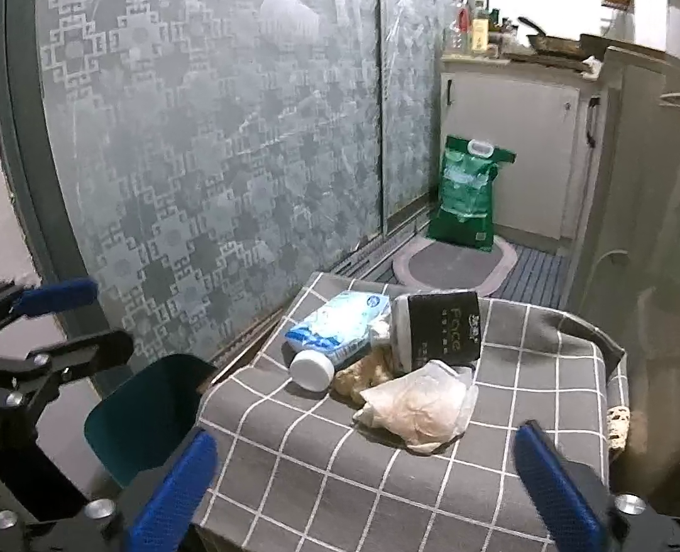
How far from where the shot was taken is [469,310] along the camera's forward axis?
274mm

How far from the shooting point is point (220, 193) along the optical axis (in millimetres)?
693

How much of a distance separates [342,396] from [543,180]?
4.447ft

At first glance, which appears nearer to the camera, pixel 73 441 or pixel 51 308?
pixel 51 308

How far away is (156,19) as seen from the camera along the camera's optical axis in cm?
46.1

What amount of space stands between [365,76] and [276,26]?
36.3 centimetres

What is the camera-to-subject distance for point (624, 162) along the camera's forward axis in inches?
16.73

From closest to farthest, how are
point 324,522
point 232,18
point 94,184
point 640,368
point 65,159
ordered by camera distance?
point 324,522 < point 640,368 < point 65,159 < point 94,184 < point 232,18

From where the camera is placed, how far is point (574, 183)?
1217 mm

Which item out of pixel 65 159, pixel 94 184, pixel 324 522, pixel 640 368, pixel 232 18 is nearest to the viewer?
pixel 324 522

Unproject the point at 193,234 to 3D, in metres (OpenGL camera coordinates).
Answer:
(-0.266, 0.079, -0.667)

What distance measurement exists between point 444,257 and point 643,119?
1011mm

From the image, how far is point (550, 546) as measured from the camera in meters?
0.141

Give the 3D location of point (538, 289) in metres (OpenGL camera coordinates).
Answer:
(0.668, -0.033, -1.178)

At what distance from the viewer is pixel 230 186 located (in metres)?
0.712

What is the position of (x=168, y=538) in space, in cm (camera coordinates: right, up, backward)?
(-4.5, -6.4, -7.3)

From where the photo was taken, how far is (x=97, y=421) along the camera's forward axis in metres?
0.453

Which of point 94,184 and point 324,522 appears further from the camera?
point 94,184

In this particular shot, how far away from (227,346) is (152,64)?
0.583m

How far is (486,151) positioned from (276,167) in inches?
36.12

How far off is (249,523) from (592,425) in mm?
230

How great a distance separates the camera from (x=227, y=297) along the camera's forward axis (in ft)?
2.548
